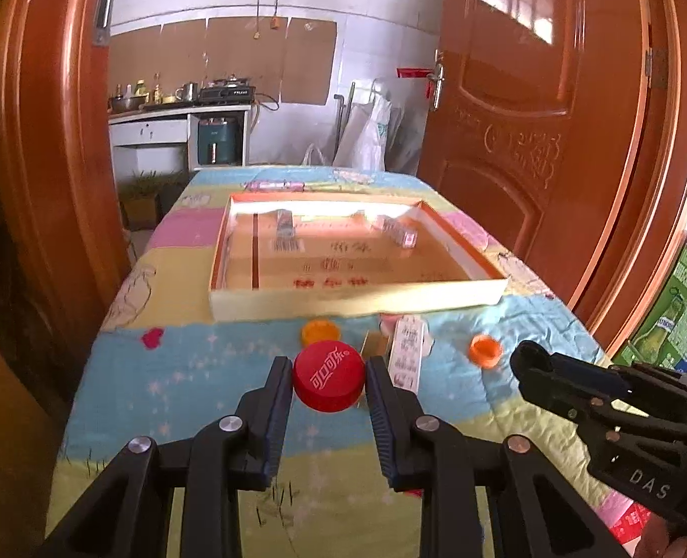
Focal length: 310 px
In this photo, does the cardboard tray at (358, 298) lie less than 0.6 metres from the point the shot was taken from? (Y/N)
Y
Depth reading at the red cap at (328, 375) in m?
0.116
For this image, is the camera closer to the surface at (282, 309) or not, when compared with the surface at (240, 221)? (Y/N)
Y
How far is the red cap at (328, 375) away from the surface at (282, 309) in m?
0.142
